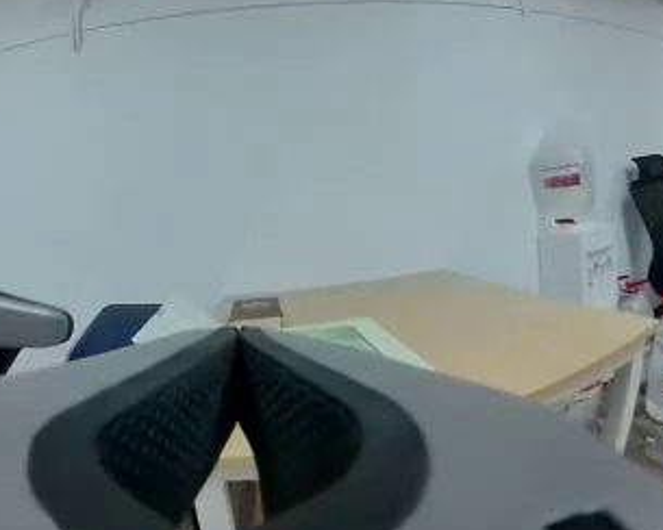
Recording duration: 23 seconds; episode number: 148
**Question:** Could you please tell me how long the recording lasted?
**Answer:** 23 seconds

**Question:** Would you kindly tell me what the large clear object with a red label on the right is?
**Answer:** It is a large plastic water bottle sitting on top of a water dispenser.

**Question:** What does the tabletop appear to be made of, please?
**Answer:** Light wood or wood-effect board

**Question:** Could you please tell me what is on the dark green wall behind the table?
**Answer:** The wall is actually a pale bluish white, with a thin cable running along the top.

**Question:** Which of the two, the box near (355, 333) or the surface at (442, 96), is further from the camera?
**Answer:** The surface at (442, 96), I'd say.

